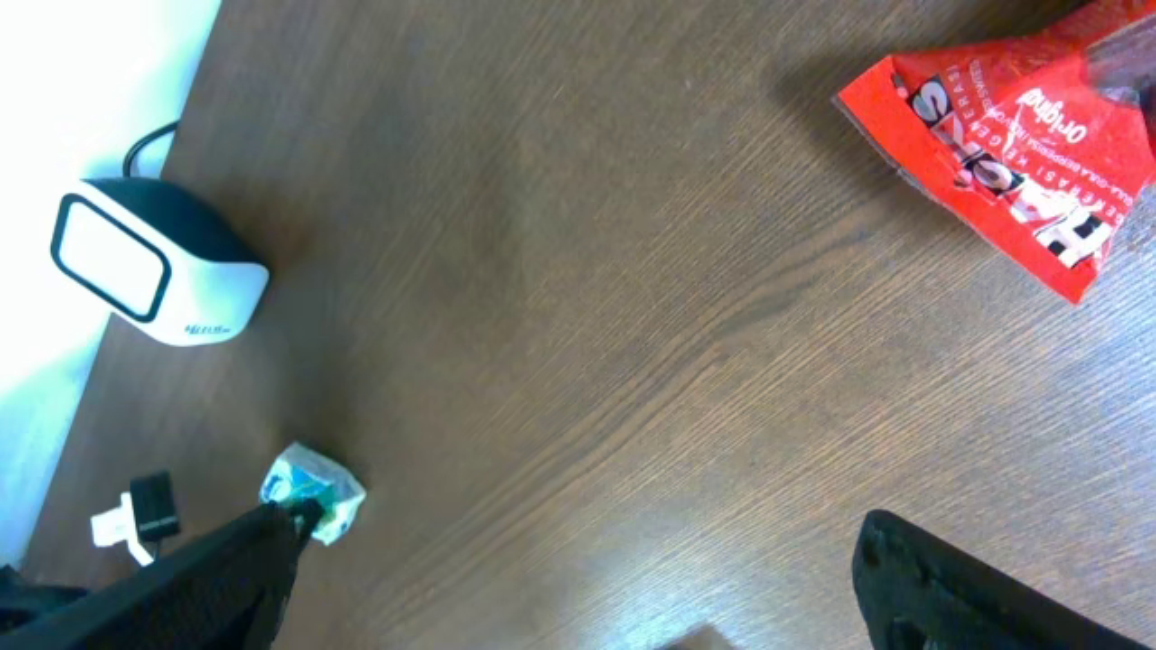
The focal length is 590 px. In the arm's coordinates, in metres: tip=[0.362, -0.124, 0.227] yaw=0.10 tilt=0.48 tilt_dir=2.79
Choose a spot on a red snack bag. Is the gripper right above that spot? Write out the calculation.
Red snack bag: pixel (1005, 118)
Where the gripper would land: (768, 298)
Gap right in the picture ≈ 0.081 m
Gap up in the picture ≈ 0.080 m
Picture right, in the arm's axes = (cos(yaw), sin(yaw)) = (cos(0.10), sin(0.10)) = (0.995, 0.100)
Picture up, in the arm's axes = (-sin(yaw), cos(yaw)) = (-0.100, 0.995)
Move = gap right × picture right + gap up × picture up = 0.081 × (0.995, 0.100) + 0.080 × (-0.100, 0.995) = (0.073, 0.088) m
New position = tip + move = (0.362, -0.124) + (0.073, 0.088) = (0.435, -0.036) m
Length of the move = √(0.073² + 0.088²) = 0.114 m
Lined up (within 0.02 m)? 0.114 ≥ 0.02, so no
